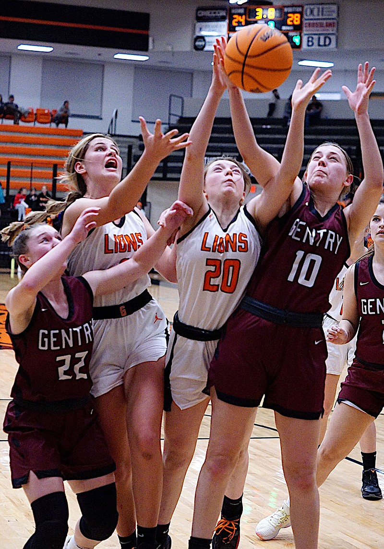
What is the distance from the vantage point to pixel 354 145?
63.5ft

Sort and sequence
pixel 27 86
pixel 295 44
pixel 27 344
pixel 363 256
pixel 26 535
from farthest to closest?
1. pixel 27 86
2. pixel 295 44
3. pixel 363 256
4. pixel 26 535
5. pixel 27 344

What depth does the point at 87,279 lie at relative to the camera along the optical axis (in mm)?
3170

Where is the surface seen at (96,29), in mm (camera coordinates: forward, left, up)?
(21156, 2987, 7690)

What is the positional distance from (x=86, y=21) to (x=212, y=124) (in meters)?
19.5

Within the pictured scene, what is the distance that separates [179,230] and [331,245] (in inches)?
29.4

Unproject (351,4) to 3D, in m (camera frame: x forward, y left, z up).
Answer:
(21.03, -4.97, 8.42)

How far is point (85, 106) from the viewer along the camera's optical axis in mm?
25938

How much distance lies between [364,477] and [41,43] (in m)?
21.1

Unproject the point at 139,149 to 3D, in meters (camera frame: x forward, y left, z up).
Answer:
(22.38, 1.74, 4.14)

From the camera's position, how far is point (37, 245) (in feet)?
9.98

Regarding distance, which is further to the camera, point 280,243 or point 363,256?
point 363,256

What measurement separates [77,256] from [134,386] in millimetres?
705

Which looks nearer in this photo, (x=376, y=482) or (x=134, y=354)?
(x=134, y=354)

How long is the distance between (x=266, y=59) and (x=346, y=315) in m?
1.70

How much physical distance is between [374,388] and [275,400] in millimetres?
1097

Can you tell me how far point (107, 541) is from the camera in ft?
12.4

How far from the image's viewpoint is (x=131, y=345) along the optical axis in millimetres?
3285

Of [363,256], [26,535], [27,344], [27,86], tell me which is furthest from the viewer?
[27,86]

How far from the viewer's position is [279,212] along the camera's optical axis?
313 centimetres

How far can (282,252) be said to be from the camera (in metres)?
3.04

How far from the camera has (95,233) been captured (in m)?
3.31

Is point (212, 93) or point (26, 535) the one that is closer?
point (212, 93)
